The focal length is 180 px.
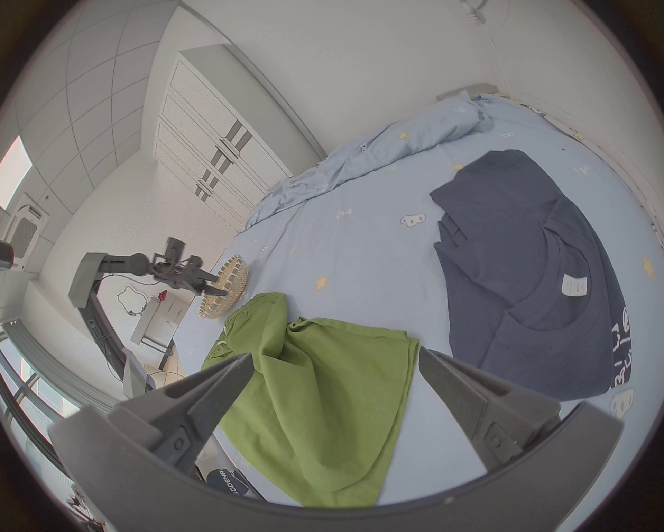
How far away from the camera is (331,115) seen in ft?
4.228

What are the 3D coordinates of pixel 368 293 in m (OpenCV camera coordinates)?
(0.064, 0.045, 0.301)

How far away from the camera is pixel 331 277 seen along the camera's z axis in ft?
1.248

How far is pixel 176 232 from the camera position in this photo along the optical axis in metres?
2.096

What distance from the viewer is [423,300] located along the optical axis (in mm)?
235

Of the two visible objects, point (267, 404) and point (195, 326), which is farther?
point (195, 326)

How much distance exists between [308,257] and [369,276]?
21.4 cm

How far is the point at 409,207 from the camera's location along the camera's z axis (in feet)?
1.207

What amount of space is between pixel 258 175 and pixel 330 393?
5.709 feet

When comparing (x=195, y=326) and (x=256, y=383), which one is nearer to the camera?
(x=256, y=383)

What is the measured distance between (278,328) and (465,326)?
272 millimetres

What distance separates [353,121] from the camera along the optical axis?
127.4cm

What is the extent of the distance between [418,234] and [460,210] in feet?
0.296

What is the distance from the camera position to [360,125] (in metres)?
1.287

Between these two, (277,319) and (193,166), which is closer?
(277,319)

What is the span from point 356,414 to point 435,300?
0.183 metres

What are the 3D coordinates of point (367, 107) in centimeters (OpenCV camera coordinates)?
(29.4, -128.7, 113.8)

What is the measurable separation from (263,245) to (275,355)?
609mm

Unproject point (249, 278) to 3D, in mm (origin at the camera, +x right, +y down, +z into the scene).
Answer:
(-308, 44, 641)

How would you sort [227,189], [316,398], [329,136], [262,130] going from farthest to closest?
1. [227,189]
2. [329,136]
3. [262,130]
4. [316,398]

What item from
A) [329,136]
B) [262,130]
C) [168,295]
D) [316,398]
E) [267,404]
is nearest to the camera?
[316,398]

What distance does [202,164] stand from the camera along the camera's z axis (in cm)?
149.0

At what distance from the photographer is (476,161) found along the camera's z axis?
28.4cm
